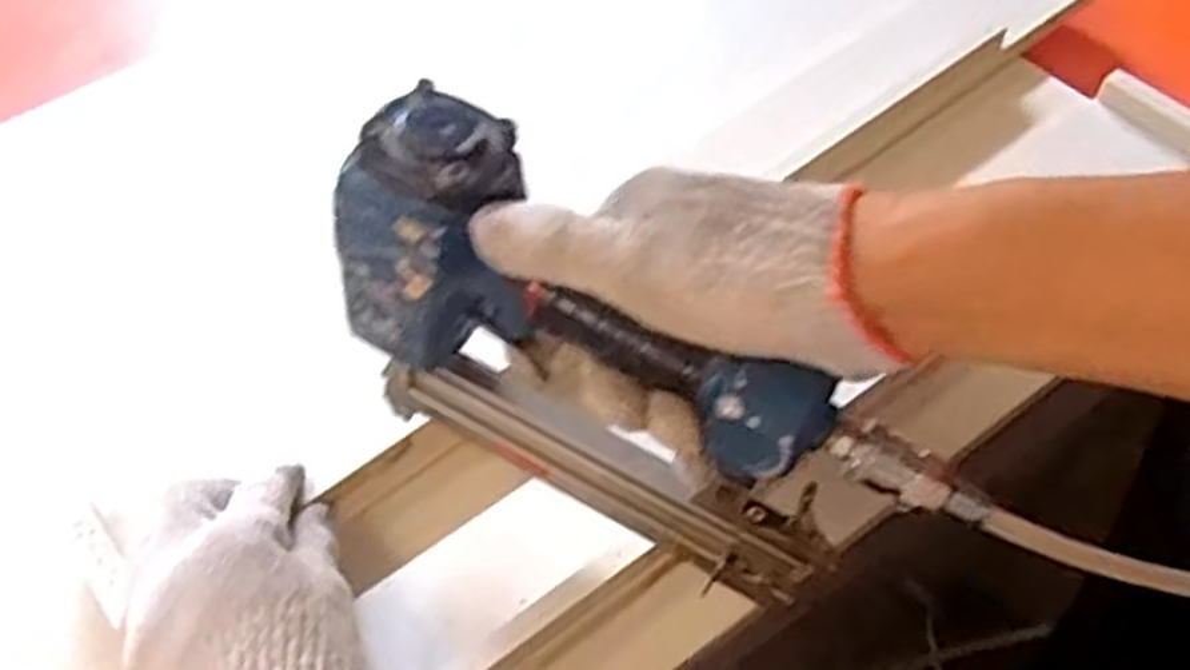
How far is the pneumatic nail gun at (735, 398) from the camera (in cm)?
40.4
